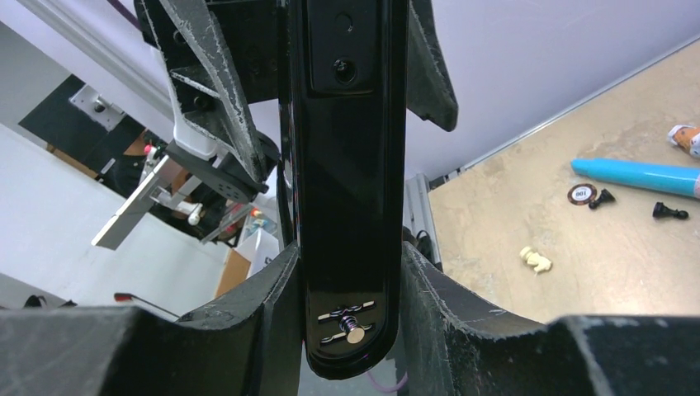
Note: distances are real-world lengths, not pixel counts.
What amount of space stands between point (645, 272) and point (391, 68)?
496mm

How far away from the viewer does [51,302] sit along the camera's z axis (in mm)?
2085

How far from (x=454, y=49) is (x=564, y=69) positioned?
8.44 inches

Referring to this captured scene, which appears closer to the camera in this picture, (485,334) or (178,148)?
(485,334)

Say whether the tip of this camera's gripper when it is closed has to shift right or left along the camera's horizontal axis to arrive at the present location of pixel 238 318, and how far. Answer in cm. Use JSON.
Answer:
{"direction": "left", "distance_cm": 2.1}

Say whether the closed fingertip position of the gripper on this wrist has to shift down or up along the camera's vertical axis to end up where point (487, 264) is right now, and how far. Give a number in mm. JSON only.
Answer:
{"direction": "down", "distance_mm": 75}

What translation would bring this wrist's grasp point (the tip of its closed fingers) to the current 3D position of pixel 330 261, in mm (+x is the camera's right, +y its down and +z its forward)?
(-6, -8, -36)

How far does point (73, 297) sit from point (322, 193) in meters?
2.75

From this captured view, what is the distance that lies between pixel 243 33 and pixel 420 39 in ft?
0.29

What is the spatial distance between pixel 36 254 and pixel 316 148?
9.216ft

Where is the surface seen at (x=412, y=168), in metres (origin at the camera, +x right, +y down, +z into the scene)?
(0.129, -0.079, 0.835)

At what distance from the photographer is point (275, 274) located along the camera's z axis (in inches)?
3.98

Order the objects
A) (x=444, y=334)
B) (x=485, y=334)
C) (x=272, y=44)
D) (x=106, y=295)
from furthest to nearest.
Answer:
1. (x=106, y=295)
2. (x=272, y=44)
3. (x=444, y=334)
4. (x=485, y=334)

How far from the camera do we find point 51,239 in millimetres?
2218

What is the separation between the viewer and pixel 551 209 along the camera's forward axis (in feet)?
1.87

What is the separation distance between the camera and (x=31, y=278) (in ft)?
6.77

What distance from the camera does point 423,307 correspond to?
8.9cm

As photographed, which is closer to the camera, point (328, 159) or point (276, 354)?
point (276, 354)

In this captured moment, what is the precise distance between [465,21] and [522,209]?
34.0 centimetres

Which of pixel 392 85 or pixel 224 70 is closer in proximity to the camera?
pixel 392 85

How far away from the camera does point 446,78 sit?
154mm

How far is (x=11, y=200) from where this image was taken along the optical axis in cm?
215.8

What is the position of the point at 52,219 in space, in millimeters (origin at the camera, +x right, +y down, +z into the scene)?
(-1942, 108, 2260)

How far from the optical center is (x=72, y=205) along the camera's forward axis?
93.61 inches

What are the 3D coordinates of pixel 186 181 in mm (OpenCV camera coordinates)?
(-558, -69, 1175)

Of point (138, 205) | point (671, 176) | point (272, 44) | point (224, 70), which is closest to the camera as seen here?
point (224, 70)

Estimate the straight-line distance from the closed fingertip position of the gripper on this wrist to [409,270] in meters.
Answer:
0.04
